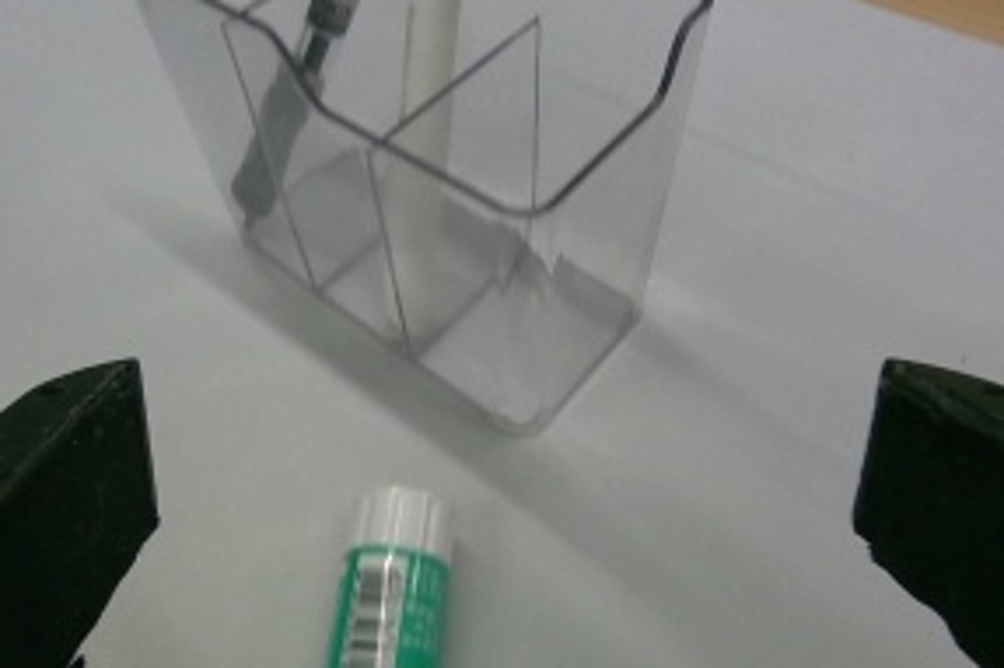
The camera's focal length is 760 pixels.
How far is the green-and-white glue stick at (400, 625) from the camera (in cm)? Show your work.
True size ≈ 2.3 cm
Opposite edges: (336, 618), (444, 630)
Size in the image = √((444 − 336)² + (630 − 618)²) = 109 px
Distance from the camera = focal length × true size ÷ size in the image = 760 × 2.3 ÷ 109 = 16.0 cm
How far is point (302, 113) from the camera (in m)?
0.167
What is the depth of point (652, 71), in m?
0.166
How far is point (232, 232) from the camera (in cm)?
26.5
